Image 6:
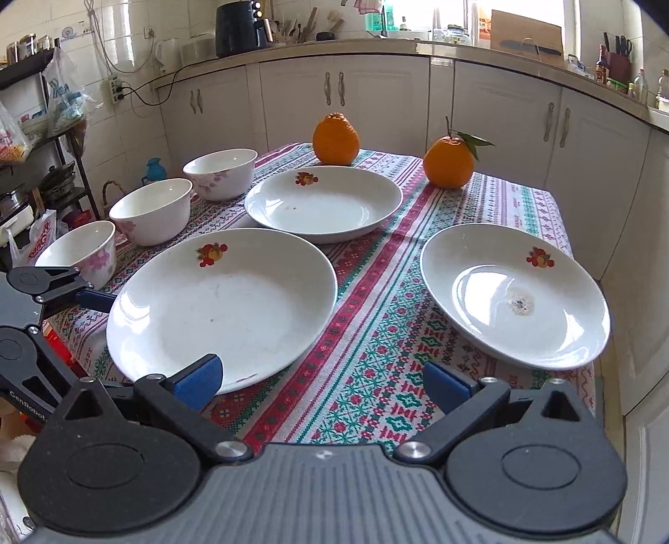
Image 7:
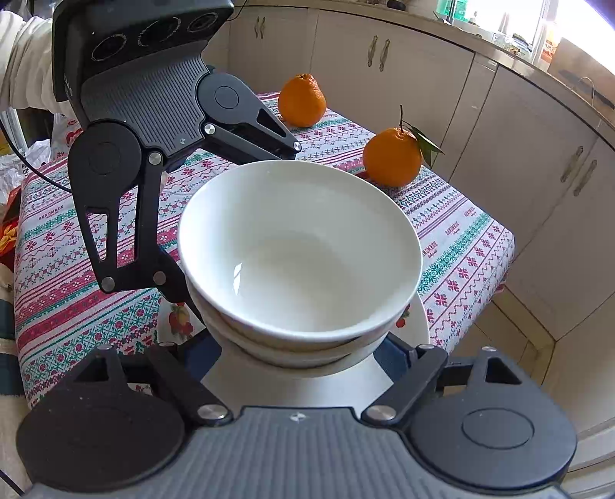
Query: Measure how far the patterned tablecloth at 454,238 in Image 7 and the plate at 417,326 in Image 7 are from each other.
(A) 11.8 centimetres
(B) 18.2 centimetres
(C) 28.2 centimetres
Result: (B) 18.2 centimetres
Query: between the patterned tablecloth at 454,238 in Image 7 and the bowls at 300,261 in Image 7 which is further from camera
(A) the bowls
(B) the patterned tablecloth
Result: (B) the patterned tablecloth
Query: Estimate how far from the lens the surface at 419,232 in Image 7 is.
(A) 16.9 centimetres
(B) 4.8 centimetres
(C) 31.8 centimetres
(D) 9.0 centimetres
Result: (C) 31.8 centimetres
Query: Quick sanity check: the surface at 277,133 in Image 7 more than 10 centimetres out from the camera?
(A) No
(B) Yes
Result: (B) Yes
